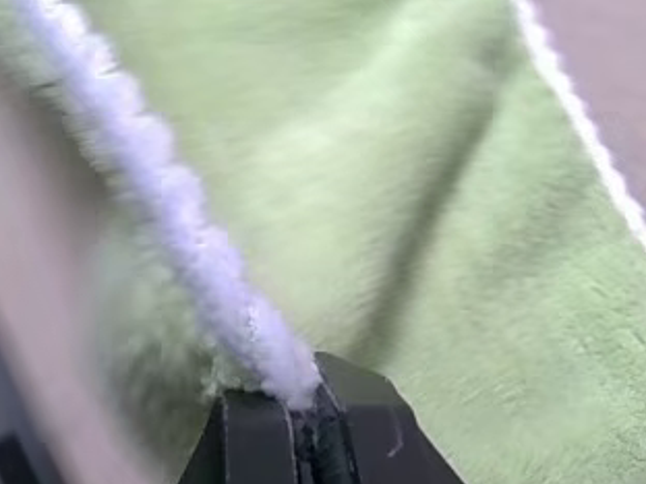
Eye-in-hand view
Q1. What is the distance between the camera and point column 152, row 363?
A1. 10.3 cm.

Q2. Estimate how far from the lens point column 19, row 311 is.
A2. 19.2 cm.

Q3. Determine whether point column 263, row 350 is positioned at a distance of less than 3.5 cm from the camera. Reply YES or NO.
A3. NO.

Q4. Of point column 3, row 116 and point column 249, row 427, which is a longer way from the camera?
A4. Point column 3, row 116.

